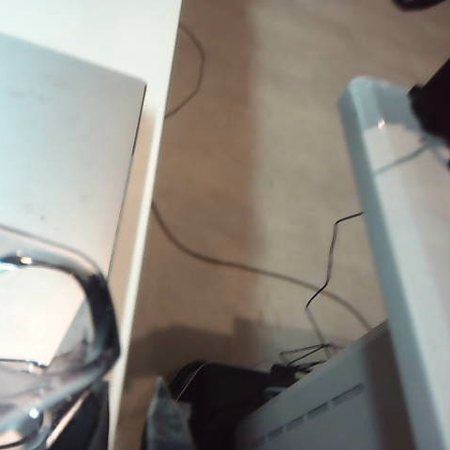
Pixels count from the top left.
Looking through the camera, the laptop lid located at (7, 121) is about 8.6 in away.
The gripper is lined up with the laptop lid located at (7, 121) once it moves 3.0 in left and 0.8 in up.
